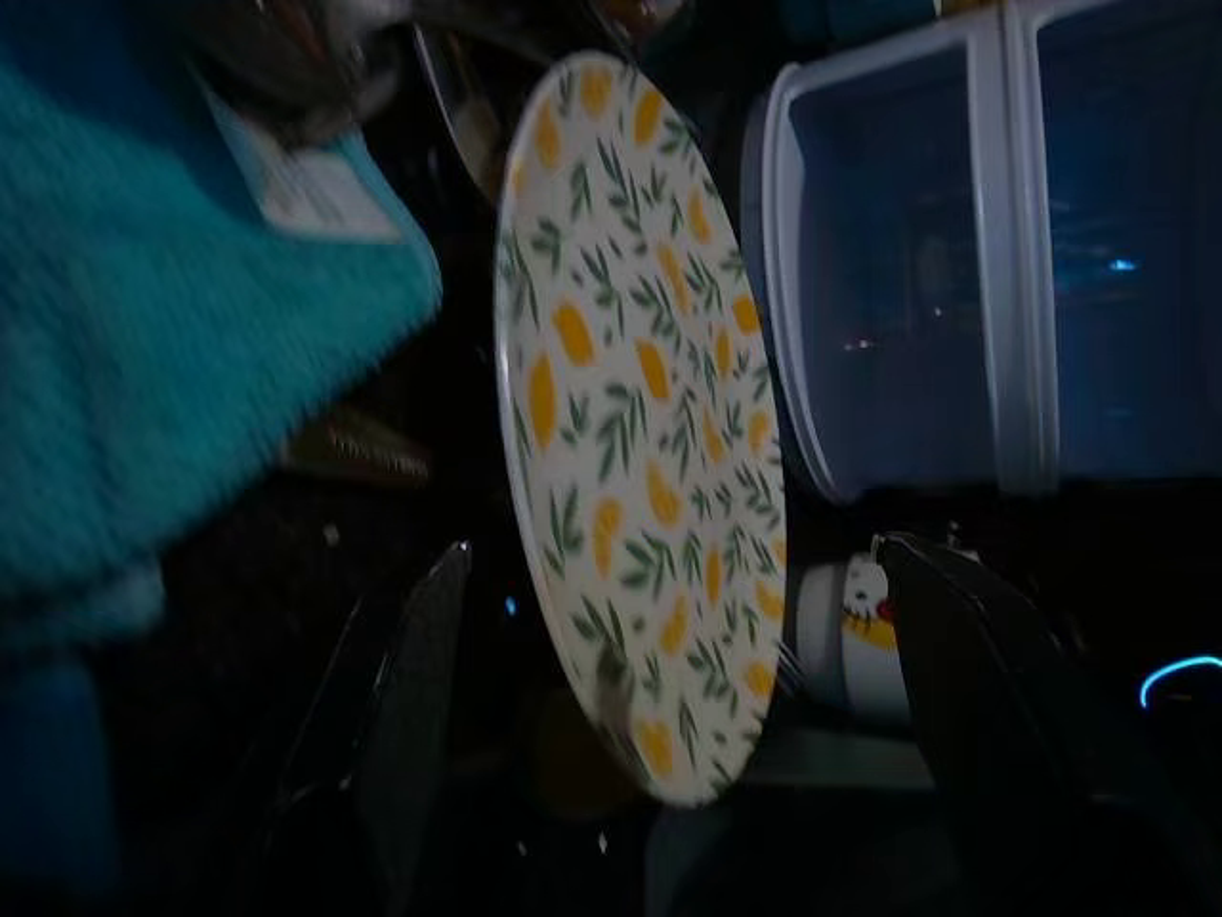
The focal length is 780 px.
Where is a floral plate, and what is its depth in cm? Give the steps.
Location: (631, 438)
Edges: (586, 52), (693, 805)
Span in pixels = √((693 − 586)² + (805 − 52)²) = 761 px
True span ≈ 19.0 cm
Distance = focal length × true span / span in pixels = 780 × 19.0 / 761 = 19.5 cm
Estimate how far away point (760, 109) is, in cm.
38.5
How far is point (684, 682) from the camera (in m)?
0.217
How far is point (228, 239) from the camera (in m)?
0.106
